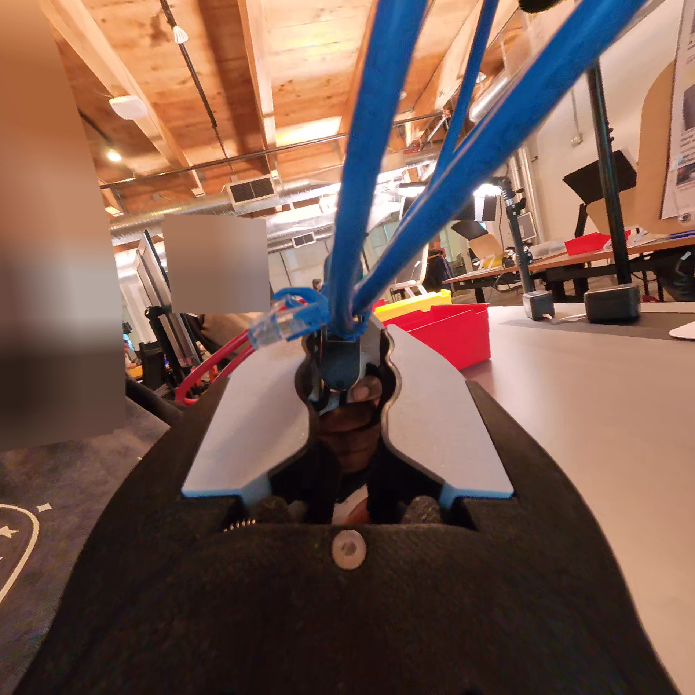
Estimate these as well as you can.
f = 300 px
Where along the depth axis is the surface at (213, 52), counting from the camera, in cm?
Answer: 282
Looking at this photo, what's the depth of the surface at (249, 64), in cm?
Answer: 290
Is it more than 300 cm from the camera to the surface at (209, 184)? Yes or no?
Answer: yes
